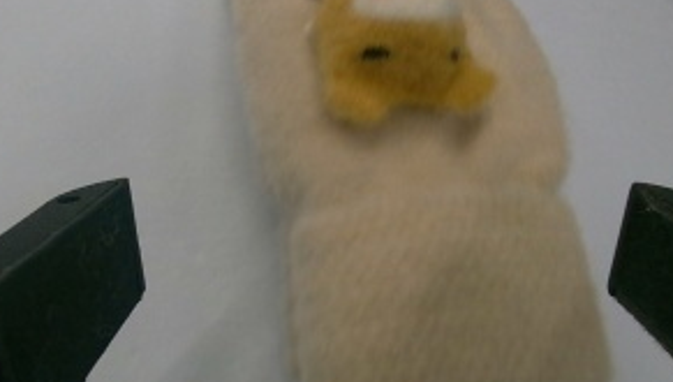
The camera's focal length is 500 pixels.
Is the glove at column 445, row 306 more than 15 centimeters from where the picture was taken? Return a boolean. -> False
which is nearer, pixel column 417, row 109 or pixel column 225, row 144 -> Pixel column 417, row 109
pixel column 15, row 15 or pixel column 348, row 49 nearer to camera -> Pixel column 348, row 49
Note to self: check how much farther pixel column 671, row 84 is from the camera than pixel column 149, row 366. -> 6.4 centimeters
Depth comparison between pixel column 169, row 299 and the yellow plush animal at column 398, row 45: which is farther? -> Pixel column 169, row 299
